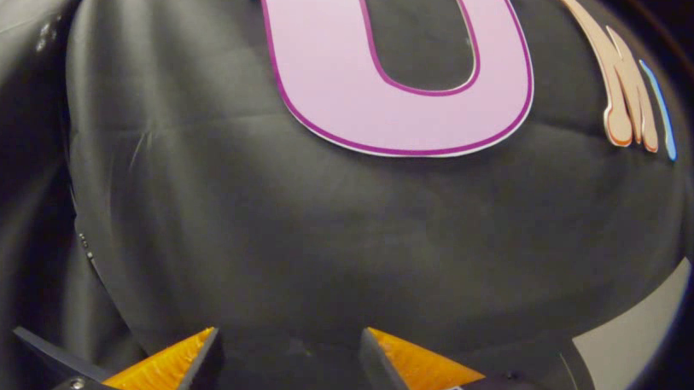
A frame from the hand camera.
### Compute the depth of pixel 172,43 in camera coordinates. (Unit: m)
0.201 m

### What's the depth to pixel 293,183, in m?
0.229 m

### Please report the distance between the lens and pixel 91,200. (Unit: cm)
19.4 cm

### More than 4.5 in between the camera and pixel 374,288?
yes

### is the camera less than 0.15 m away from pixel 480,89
no

